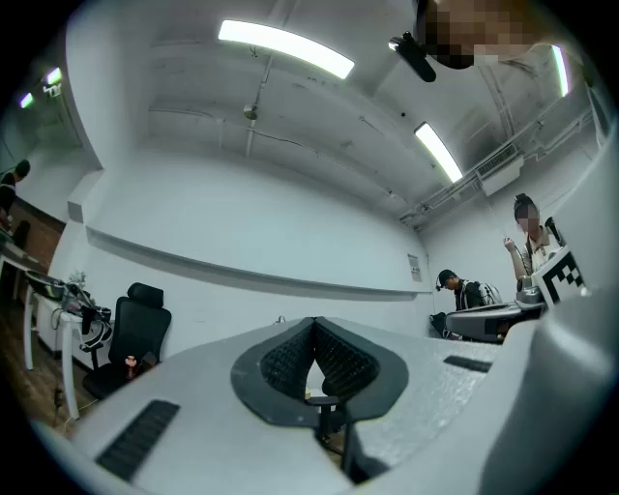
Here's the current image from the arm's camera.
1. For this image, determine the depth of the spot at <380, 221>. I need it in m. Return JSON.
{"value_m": 2.75}
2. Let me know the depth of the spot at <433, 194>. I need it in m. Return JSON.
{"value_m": 2.56}
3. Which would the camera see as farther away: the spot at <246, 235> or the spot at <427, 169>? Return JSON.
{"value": "spot at <427, 169>"}
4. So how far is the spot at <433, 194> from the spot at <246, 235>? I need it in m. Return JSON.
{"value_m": 3.69}
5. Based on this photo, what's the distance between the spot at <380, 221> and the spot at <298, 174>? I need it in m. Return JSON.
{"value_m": 1.82}
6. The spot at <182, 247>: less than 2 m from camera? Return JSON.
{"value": true}
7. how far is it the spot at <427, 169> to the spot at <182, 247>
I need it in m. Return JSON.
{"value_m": 3.85}
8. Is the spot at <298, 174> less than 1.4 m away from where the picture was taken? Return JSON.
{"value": false}
